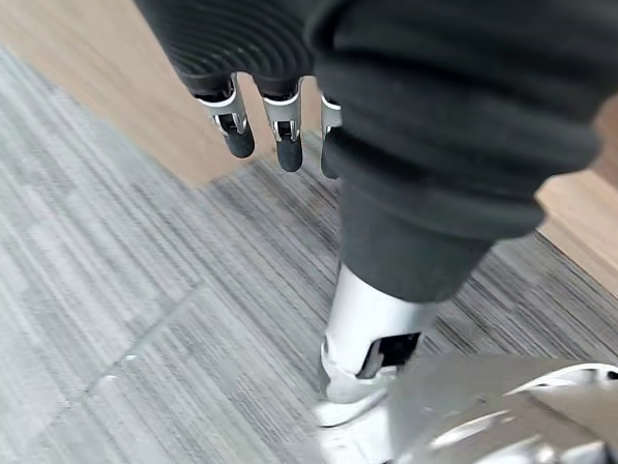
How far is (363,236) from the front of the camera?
0.107m

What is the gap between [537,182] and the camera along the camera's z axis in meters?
0.076

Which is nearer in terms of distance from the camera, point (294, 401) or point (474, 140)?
point (474, 140)

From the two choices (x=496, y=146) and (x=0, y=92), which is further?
(x=0, y=92)

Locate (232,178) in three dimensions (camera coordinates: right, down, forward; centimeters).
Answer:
(-16.2, -11.3, 69.5)

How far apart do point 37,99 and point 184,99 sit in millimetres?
620

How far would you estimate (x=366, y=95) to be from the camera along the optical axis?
0.208 feet

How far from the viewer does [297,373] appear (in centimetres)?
59.1

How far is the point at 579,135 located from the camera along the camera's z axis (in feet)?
0.224

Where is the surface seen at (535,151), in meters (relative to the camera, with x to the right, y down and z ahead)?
(0.045, -0.016, 0.065)

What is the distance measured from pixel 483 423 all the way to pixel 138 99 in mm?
465

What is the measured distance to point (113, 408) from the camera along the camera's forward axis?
61.0 cm

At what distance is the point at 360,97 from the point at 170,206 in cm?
70.2

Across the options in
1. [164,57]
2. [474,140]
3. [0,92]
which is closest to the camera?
[474,140]

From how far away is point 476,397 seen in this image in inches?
5.88

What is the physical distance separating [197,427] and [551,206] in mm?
734

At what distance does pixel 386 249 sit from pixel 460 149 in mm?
48

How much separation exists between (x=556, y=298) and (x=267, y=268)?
20.87 inches

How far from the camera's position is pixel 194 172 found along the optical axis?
611 millimetres

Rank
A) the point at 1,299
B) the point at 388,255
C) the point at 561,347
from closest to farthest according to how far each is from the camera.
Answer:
the point at 388,255, the point at 561,347, the point at 1,299

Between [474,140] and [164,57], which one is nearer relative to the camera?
[474,140]

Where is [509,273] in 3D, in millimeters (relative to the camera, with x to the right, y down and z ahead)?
(368, 77, 593)

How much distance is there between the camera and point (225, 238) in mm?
666
